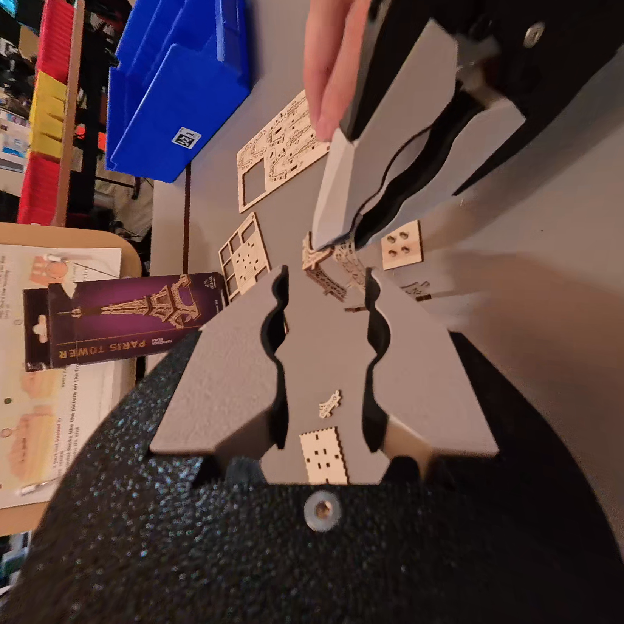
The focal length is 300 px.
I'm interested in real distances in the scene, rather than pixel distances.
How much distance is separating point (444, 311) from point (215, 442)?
0.181 metres

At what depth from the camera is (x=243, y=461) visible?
62mm

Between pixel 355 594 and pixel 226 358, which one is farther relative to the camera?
pixel 226 358

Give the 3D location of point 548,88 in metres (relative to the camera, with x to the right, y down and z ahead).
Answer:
(0.090, -0.085, 0.109)

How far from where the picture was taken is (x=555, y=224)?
164 mm

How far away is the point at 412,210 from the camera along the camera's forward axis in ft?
0.474

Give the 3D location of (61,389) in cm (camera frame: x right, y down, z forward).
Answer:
(-28.5, 8.8, 36.4)

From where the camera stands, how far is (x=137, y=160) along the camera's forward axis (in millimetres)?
502

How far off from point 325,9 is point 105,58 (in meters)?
2.271

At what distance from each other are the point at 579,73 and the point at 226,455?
0.170 m

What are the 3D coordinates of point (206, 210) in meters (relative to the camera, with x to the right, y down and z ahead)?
(-0.161, -0.157, 0.470)

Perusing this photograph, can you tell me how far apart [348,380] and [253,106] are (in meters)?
0.373

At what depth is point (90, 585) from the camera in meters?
0.045

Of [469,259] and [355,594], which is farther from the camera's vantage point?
[469,259]

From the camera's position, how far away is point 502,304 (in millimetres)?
181

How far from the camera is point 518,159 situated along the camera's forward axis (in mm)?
178

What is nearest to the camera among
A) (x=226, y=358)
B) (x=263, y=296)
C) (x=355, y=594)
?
(x=355, y=594)

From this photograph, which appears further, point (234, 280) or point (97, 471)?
point (234, 280)

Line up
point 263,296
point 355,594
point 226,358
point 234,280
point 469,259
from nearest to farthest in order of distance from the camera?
1. point 355,594
2. point 226,358
3. point 263,296
4. point 469,259
5. point 234,280

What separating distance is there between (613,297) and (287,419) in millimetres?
173

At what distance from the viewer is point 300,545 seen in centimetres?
4.7

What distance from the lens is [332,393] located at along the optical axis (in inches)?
10.74

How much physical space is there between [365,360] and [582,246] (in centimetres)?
15.6
